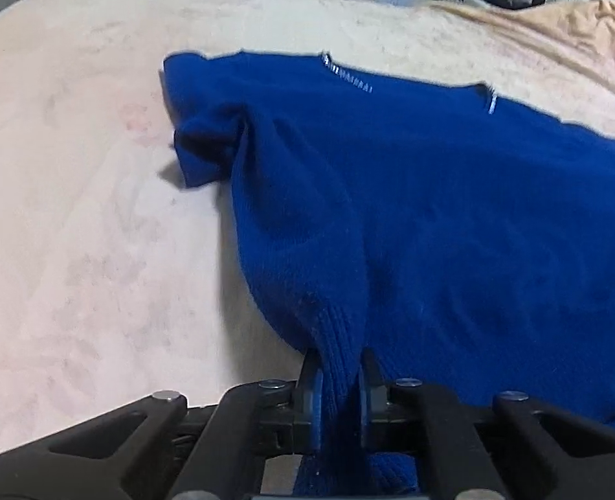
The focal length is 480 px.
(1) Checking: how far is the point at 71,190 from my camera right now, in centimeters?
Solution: Depth: 25.5 cm.
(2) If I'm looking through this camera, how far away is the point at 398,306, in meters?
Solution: The depth is 0.206 m.
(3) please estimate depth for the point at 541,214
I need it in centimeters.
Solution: It's 28.5 cm away.
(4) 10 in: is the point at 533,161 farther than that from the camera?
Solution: yes
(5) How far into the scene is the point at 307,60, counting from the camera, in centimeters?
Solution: Roughly 45.9 cm from the viewpoint.
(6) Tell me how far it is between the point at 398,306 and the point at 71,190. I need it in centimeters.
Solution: It comes to 19.1 cm.
